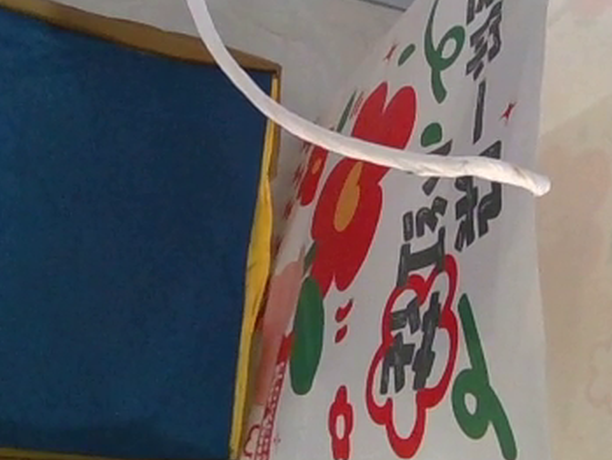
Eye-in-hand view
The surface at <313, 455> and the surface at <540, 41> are 14.9 centimeters apart.
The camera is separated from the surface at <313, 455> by 23.4 centimeters.
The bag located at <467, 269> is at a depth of 16.7 centimeters.
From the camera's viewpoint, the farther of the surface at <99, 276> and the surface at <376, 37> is the surface at <376, 37>.
